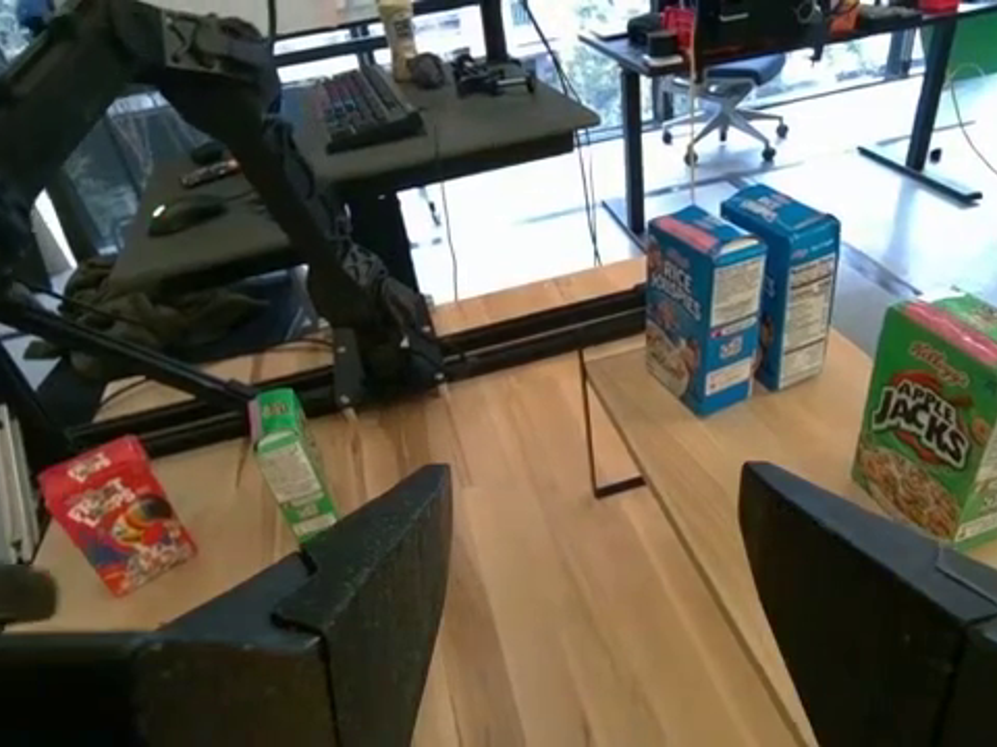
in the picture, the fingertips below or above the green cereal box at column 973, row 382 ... below
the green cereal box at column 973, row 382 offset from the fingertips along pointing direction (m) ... 0.184
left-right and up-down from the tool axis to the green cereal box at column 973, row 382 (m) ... right by 0.184, then down by 0.054
